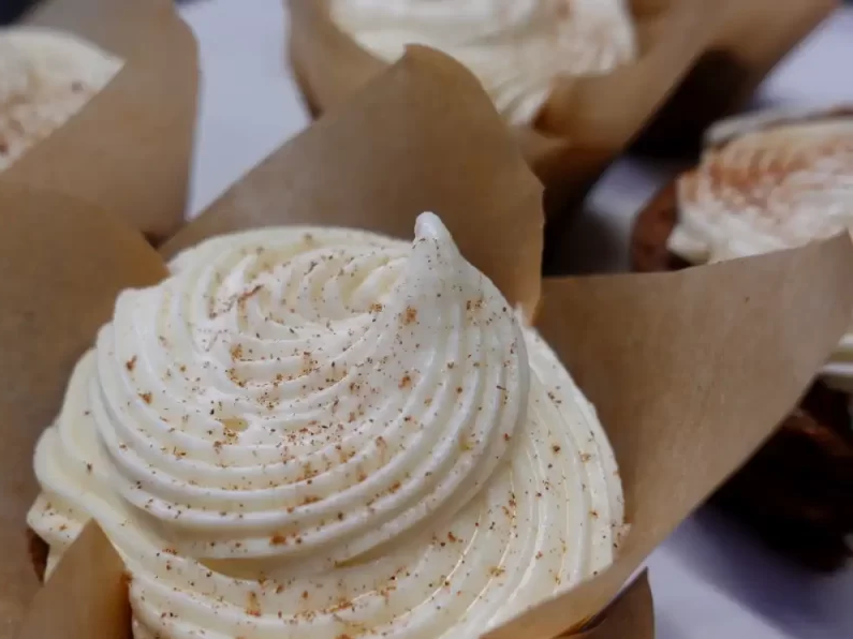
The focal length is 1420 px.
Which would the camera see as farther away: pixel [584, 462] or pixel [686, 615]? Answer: Pixel [686, 615]
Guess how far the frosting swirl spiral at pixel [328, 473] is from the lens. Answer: About 0.162 meters
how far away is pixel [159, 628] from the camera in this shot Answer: About 0.160 meters
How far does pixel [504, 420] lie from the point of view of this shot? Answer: About 0.170 meters
